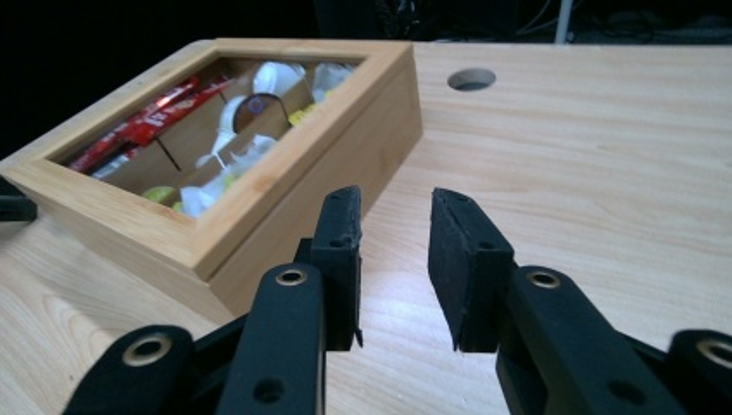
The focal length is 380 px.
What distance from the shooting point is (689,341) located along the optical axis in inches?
2.30

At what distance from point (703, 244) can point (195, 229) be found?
28.7 cm

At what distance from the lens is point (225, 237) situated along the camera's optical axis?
0.177 m

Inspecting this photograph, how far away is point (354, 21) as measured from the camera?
158.7 cm

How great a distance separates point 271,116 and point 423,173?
12.9 cm

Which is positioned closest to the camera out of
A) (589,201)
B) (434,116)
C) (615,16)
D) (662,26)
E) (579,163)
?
(589,201)

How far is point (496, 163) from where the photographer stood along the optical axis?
30.3cm

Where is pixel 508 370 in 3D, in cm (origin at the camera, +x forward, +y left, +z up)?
(7.3, -2.8, -3.2)

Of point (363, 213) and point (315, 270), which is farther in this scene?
point (363, 213)

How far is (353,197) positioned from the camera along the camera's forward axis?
10.2 cm

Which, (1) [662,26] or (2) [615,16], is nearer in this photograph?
(1) [662,26]

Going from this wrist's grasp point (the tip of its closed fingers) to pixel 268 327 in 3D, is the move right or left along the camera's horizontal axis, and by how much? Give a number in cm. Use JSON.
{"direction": "left", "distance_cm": 2.4}

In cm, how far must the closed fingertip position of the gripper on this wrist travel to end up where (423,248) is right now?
15.0

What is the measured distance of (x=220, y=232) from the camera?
0.582 ft

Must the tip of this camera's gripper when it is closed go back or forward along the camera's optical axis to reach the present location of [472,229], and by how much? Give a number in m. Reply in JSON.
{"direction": "back", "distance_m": 0.028}

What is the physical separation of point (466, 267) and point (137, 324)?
268 mm

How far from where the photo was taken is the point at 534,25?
1.797m

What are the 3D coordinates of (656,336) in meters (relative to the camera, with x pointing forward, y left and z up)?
(0.192, -0.151, -0.066)

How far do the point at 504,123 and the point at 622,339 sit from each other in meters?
0.307

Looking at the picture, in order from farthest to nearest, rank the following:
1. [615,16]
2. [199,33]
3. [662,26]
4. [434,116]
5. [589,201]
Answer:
[615,16]
[662,26]
[199,33]
[434,116]
[589,201]

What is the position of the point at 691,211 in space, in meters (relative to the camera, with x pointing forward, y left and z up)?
(0.238, -0.209, -0.002)

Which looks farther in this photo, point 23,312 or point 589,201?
point 23,312

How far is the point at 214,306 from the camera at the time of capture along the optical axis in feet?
0.664

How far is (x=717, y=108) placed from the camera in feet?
0.972

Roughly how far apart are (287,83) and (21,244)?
11.91 inches

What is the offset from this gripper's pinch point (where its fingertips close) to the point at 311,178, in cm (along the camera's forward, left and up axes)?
(11.0, 4.0, 2.6)

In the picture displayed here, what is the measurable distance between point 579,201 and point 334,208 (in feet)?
0.748
